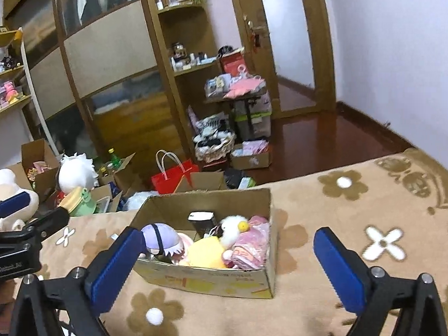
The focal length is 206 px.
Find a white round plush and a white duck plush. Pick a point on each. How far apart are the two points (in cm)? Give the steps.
White round plush: pixel (76, 171), depth ≈ 82.9 cm
White duck plush: pixel (232, 226), depth ≈ 30.2 cm
Gap in the image plane ≈ 77.6 cm
Depth gap = 82.9 - 30.2 = 52.7 cm
Distance = √(gap in the image plane² + depth gap²) = √(77.6² + 52.7²) = 93.8 cm
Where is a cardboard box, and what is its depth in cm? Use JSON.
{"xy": [215, 281], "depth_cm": 25.2}
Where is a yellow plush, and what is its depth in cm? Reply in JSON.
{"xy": [207, 253], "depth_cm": 29.6}
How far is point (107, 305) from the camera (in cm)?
6.0
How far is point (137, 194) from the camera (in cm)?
100.3
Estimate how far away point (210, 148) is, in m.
1.284
